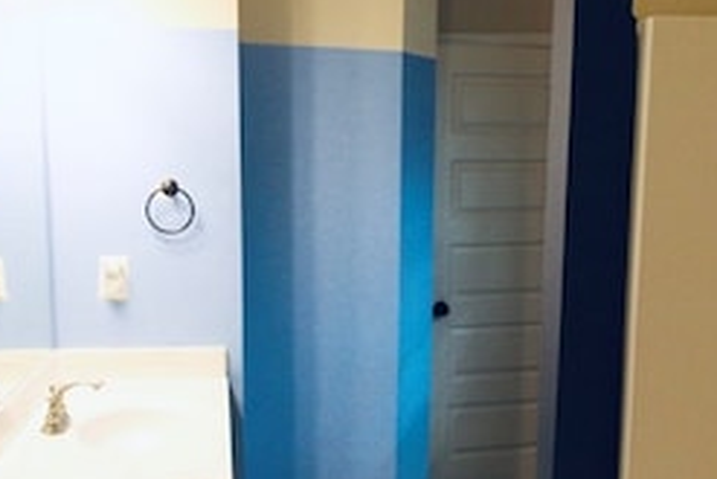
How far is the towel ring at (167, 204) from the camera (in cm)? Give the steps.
Endpoints: (169, 177), (169, 238)
True span ≈ 18.9 cm
Span in pixels = 238 - 177 = 61 px
Focal length ≈ 810 px
Depth = focal length × true span / span in pixels = 810 × 18.9 / 61 = 251.0 cm
